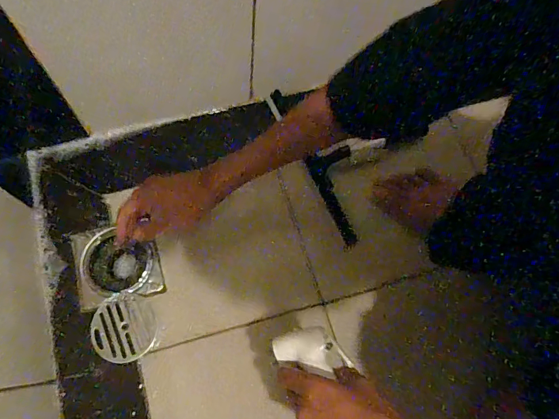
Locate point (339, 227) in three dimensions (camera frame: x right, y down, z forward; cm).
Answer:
(8.6, 2.5, 56.8)

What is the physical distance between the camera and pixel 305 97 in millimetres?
496

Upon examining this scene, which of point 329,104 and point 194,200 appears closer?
point 329,104

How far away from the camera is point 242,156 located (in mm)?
556

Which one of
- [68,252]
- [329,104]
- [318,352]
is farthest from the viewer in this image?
[68,252]

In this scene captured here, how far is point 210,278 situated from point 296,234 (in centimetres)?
14.1

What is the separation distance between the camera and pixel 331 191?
1.837 feet

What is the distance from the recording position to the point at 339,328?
543 millimetres

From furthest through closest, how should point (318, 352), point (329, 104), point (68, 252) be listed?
point (68, 252), point (329, 104), point (318, 352)

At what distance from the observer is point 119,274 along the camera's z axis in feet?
1.826

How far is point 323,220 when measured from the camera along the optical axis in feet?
1.866

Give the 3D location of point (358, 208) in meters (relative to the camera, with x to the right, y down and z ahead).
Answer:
(0.111, -0.002, 0.558)

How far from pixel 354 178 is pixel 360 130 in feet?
0.226

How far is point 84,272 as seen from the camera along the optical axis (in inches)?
21.37

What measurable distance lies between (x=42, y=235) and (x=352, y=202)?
1.490 feet

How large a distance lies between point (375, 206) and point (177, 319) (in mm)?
318

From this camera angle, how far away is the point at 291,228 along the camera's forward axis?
57.0cm

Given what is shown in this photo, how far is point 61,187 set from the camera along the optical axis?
567mm

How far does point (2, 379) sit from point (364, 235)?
19.70 inches

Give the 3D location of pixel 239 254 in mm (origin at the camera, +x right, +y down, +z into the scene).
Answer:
(-59, 66, 565)

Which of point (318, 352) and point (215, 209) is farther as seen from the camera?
point (215, 209)

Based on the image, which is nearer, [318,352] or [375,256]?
[318,352]

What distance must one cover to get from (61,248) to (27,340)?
133 millimetres
